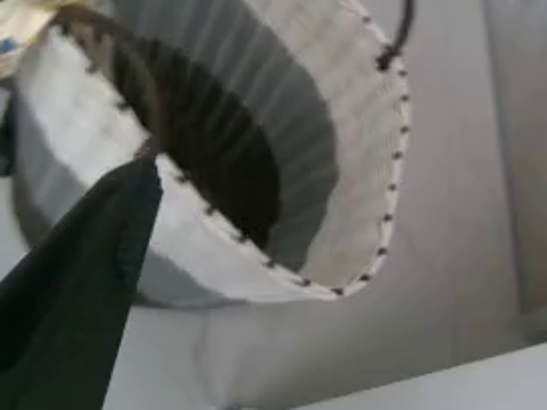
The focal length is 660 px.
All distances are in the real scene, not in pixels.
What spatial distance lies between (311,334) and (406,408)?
55.0 centimetres

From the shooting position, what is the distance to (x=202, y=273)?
65.0 centimetres

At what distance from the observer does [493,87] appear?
4.481ft

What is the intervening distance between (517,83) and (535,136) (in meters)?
0.141

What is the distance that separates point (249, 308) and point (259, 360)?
80 millimetres

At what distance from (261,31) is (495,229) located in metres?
0.687

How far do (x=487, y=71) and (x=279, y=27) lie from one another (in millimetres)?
732

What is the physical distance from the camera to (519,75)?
1.335 meters

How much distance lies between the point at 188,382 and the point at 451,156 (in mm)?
658

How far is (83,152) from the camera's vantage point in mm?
609

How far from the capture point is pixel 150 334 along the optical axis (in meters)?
0.946

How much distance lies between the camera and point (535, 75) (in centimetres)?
129.4

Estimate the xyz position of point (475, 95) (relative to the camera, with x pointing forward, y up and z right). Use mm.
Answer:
(1324, 230, 424)

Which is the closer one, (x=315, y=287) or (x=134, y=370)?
(x=315, y=287)

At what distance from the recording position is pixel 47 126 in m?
0.631

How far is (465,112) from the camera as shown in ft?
4.266

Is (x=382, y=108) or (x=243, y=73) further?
(x=243, y=73)

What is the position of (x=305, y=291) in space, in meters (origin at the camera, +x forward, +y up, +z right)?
(0.573, -0.075, 0.029)

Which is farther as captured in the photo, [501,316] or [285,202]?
[501,316]

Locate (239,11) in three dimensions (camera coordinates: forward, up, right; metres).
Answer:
(0.816, 0.242, -0.041)

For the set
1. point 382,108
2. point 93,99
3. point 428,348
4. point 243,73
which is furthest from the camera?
point 428,348

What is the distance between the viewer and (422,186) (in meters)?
1.210

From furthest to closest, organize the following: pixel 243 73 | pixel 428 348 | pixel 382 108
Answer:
pixel 428 348 → pixel 243 73 → pixel 382 108
